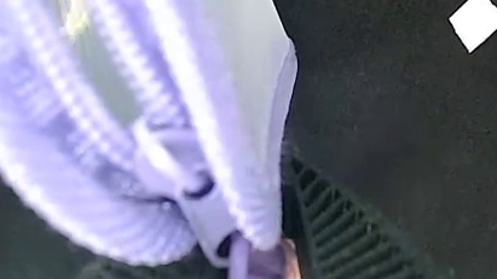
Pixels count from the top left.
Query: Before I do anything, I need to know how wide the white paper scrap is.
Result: Approximately 2.5 cm.
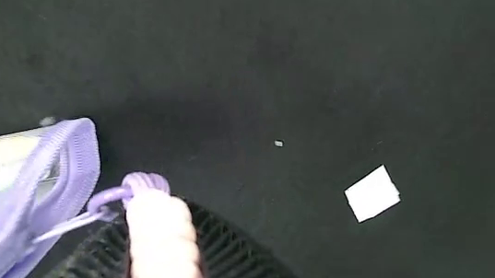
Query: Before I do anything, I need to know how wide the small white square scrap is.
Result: Approximately 2.6 cm.
